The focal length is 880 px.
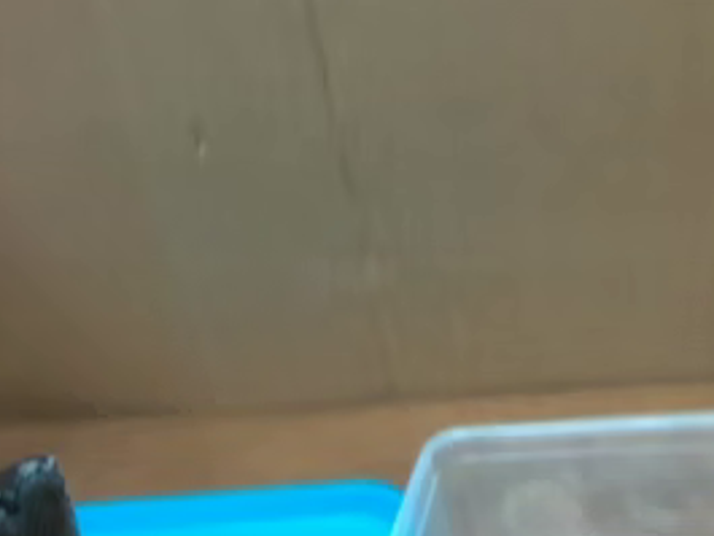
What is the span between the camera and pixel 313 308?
67.9 centimetres

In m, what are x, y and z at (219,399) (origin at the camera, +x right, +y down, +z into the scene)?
(-0.106, 0.104, 0.742)

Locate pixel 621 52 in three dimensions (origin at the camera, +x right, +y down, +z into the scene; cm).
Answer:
(16.9, -13.7, 53.1)

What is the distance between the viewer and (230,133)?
626 millimetres

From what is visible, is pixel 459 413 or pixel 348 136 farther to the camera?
pixel 459 413

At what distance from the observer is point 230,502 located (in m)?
0.610

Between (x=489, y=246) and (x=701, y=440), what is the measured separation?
22.9 cm

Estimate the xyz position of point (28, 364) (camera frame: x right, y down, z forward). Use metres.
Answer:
(-0.263, 0.077, 0.771)

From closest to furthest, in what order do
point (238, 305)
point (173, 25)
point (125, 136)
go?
1. point (173, 25)
2. point (125, 136)
3. point (238, 305)

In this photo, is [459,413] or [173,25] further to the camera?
[459,413]

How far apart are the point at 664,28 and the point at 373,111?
0.200 metres

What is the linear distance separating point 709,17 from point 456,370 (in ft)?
1.050

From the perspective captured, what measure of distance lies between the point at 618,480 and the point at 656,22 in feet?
0.908

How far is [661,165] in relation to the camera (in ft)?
1.837

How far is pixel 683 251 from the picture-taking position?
586 millimetres

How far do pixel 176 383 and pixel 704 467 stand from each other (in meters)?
0.442

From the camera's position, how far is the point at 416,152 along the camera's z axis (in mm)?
598

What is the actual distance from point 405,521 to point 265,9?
33.9 centimetres

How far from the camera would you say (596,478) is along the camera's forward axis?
0.455 meters

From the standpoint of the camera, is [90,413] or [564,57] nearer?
[564,57]

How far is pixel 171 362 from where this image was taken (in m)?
0.735

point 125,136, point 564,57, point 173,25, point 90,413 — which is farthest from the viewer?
point 90,413

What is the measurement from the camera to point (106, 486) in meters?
0.687
